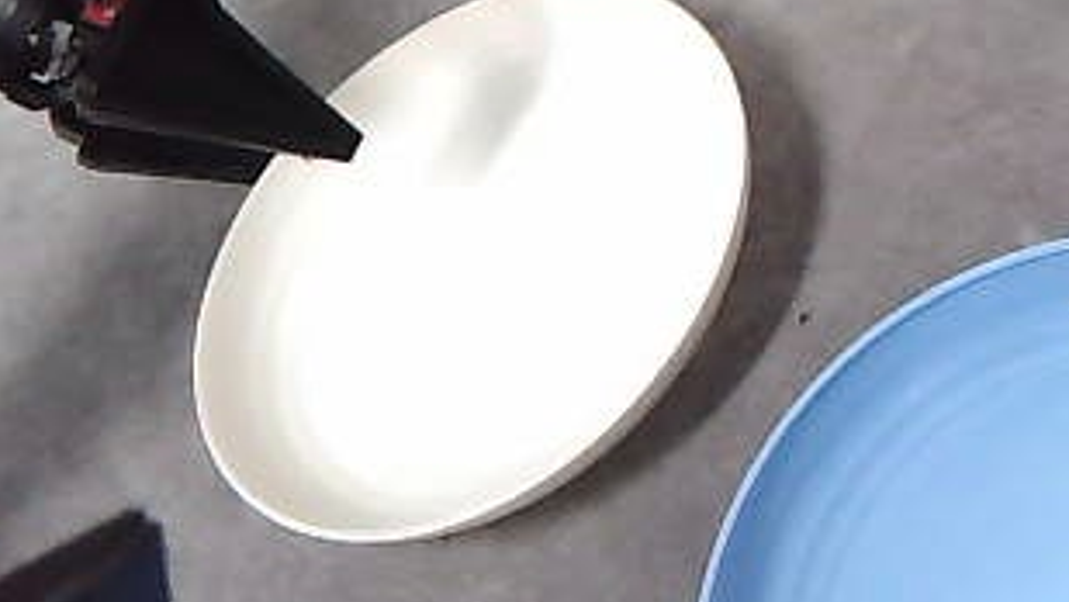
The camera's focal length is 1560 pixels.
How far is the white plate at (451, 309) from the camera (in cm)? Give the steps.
True size ≈ 19.3 cm
Edge pixels: (264, 510), (690, 23)
Size in the image = √((690 − 264)² + (510 − 23)²) = 647 px
Distance = focal length × true size ÷ size in the image = 1560 × 19.3 ÷ 647 = 46.5 cm
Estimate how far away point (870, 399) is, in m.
0.391
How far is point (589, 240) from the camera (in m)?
0.480
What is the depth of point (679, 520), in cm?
42.1
